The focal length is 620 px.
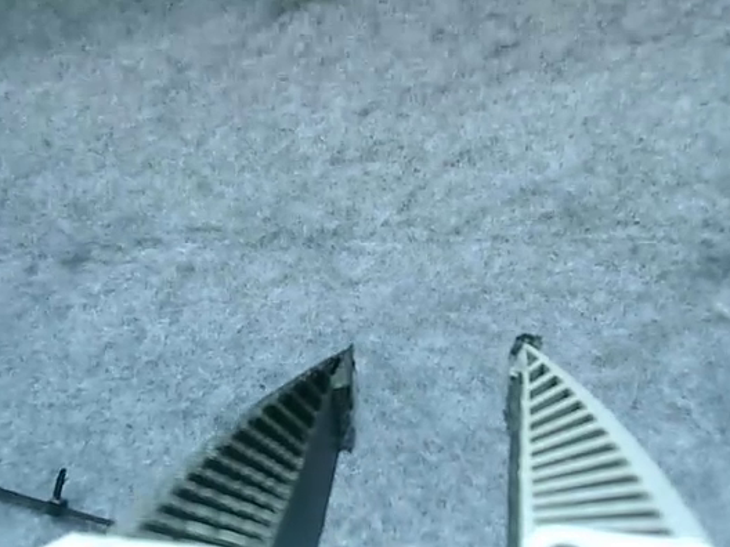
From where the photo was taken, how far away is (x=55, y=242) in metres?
0.236

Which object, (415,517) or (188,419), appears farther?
(188,419)

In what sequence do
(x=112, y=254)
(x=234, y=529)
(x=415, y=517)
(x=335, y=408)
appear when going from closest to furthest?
1. (x=234, y=529)
2. (x=335, y=408)
3. (x=415, y=517)
4. (x=112, y=254)

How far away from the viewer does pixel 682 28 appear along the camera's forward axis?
0.227 m

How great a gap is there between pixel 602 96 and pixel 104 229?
0.615ft

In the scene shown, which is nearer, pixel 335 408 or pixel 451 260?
pixel 335 408

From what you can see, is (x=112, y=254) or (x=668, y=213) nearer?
(x=668, y=213)

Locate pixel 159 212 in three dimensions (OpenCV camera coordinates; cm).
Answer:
(-7.6, -2.3, 23.3)

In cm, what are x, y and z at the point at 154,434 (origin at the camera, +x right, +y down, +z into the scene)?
(-6.7, 5.1, 20.0)

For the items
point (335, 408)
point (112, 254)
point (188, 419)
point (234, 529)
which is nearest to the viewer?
point (234, 529)

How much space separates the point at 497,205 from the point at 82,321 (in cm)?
14.9

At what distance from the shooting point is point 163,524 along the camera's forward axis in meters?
0.084

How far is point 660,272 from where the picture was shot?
193 millimetres

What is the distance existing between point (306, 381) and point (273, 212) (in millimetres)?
118

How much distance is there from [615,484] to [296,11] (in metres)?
0.232

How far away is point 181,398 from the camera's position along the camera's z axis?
0.664ft

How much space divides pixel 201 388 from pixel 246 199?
70mm

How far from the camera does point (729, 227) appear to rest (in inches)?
7.66

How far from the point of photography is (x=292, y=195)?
0.227 m

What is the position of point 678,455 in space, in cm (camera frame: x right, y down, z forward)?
(8.6, 5.0, 17.1)

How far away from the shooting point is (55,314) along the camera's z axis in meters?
0.223

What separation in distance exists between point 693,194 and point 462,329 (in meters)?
0.087

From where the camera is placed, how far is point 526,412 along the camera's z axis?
0.105m
